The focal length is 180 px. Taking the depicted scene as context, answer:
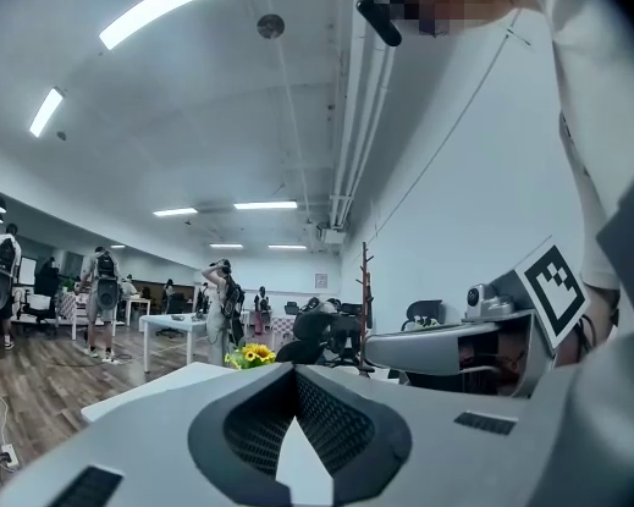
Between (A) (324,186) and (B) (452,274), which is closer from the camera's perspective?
(B) (452,274)

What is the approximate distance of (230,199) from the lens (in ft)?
13.942

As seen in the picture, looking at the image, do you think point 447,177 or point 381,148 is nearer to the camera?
point 447,177

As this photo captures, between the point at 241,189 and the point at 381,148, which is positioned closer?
the point at 381,148

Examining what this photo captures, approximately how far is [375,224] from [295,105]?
2.115 meters

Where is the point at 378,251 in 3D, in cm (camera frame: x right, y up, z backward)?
(87.4, 4.1, -258.7)

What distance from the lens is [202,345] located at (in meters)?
3.183

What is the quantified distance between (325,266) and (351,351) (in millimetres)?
3215

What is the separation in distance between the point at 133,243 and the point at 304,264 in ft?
16.001

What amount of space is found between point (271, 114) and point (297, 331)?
2.988 meters

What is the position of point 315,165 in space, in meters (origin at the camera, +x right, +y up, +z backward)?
(-0.003, 1.608, -3.204)

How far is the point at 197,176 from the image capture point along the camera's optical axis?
3.380 m

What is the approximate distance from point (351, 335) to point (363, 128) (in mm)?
2619

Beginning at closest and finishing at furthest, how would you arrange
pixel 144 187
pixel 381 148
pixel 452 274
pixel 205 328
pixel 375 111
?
pixel 452 274 < pixel 375 111 < pixel 205 328 < pixel 381 148 < pixel 144 187

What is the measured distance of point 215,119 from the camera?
2285 mm

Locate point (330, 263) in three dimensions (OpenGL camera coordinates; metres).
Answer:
(0.414, -0.297, -5.612)

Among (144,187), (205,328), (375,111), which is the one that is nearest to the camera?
(375,111)

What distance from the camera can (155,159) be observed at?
2677mm

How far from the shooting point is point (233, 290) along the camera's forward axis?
208.9cm

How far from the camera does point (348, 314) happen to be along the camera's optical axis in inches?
101.73

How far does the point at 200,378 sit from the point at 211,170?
155.29 inches

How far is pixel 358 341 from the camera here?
2552mm

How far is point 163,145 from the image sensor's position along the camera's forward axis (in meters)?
2.462
